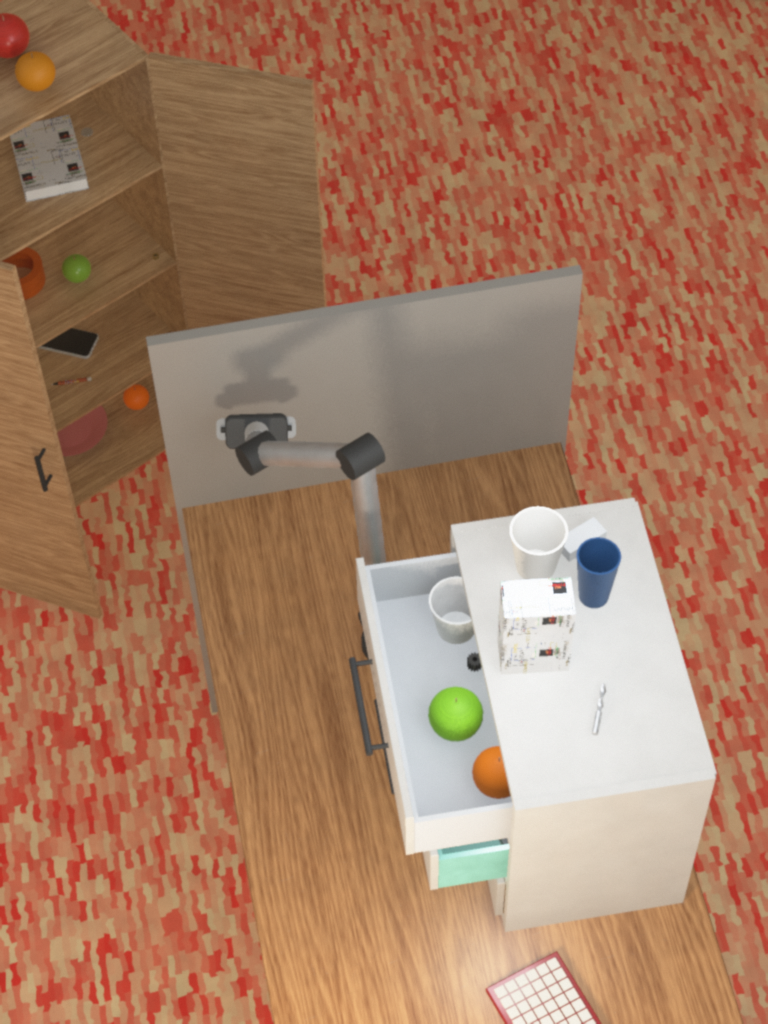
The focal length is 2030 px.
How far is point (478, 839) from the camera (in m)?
2.995
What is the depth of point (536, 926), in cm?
324.2
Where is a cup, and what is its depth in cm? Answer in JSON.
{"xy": [537, 542], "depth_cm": 310.8}
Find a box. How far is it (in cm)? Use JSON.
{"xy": [535, 625], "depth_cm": 289.0}
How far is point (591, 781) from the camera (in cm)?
290.1
